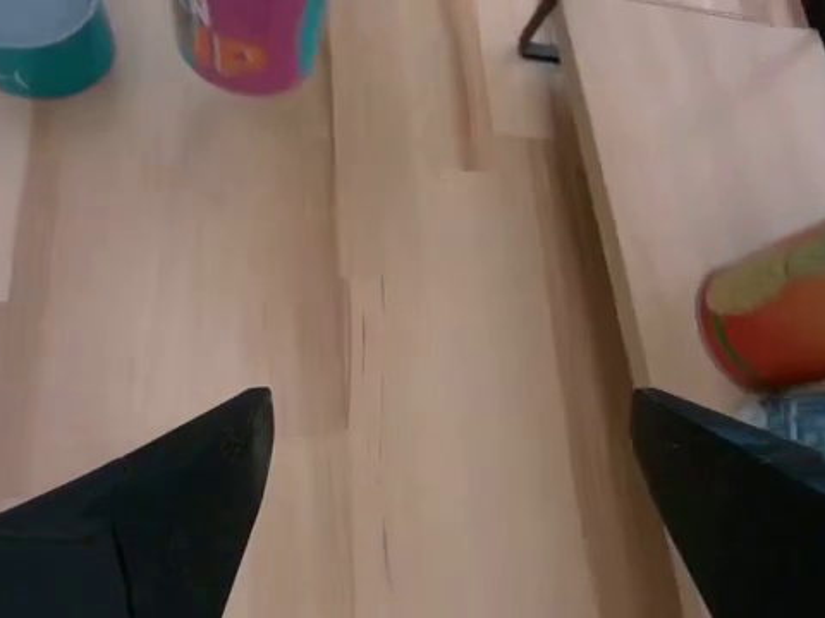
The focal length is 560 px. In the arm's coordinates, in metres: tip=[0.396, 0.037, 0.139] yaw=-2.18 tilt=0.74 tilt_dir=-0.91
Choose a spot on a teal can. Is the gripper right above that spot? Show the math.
Teal can: pixel (36, 43)
Where the gripper would land: (345, 463)
Offset right in the image ≈ -0.142 m
Offset up in the image ≈ 0.161 m
Image right, in the arm's axes = (cos(yaw), sin(yaw)) = (cos(-2.18), sin(-2.18)) = (-0.572, -0.820)
Image up, in the arm's axes = (-sin(yaw), cos(yaw)) = (0.820, -0.572)
Move = offset right × image right + offset up × image up = -0.142 × (-0.572, -0.820) + 0.161 × (0.820, -0.572) = (0.213, 0.024) m
Goal = tip + move = (0.396, 0.037) + (0.213, 0.024) = (0.609, 0.061) m
Length of the move = √(0.213² + 0.024²) = 0.214 m
Lined up (within 0.02 m)? 0.214 ≥ 0.02, so no
